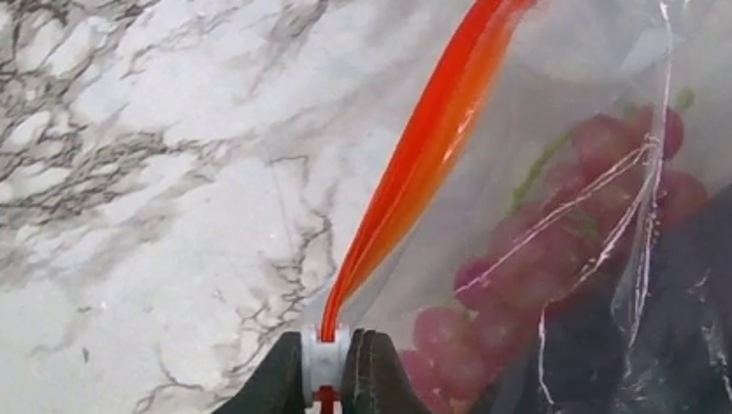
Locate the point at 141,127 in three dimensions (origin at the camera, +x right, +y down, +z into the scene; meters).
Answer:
(-0.095, -0.034, 0.325)

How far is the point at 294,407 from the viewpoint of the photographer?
113mm

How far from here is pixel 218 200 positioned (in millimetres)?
320

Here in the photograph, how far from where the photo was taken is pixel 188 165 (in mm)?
322

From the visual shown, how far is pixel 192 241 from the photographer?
32.1 cm

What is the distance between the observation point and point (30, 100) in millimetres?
331

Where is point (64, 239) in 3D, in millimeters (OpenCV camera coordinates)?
(-130, 14, 326)

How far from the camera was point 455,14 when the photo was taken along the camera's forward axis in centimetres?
31.4

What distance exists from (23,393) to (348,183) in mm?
168

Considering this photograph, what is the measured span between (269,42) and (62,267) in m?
0.131

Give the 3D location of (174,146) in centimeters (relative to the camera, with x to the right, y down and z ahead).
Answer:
(-8.1, -2.5, 32.3)

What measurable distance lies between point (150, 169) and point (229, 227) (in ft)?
0.139

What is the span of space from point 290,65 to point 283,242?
74 millimetres

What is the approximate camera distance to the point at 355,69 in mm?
317

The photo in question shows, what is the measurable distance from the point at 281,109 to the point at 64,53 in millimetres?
99

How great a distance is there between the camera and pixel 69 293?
32.5 centimetres

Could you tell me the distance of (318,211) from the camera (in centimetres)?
31.6

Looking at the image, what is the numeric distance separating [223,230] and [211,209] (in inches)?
0.41
